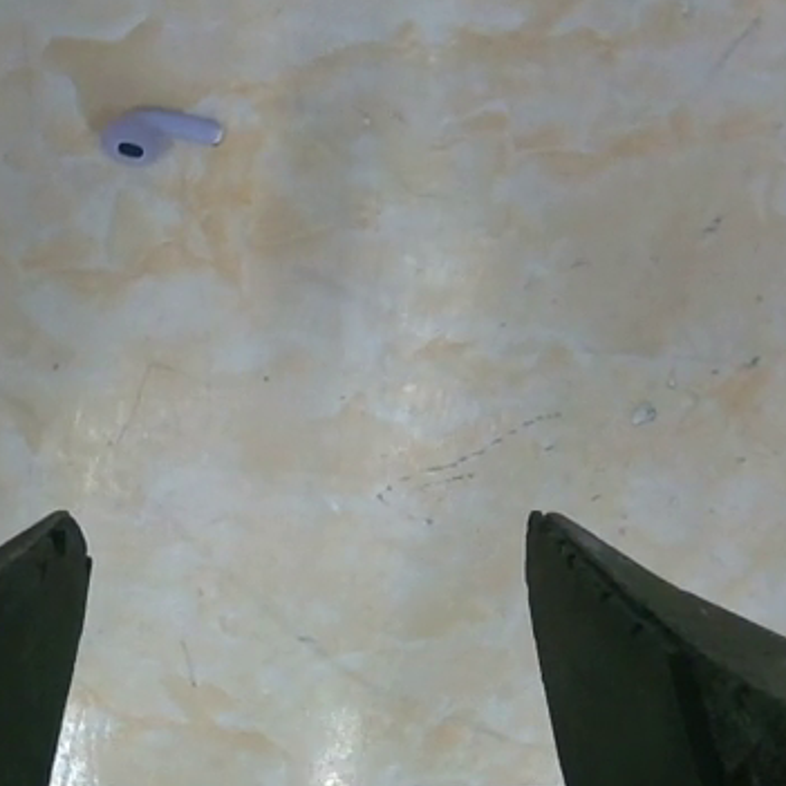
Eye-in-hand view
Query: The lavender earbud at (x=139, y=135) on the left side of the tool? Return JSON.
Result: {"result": true}
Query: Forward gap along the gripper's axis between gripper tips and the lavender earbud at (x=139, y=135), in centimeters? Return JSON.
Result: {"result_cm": 12}
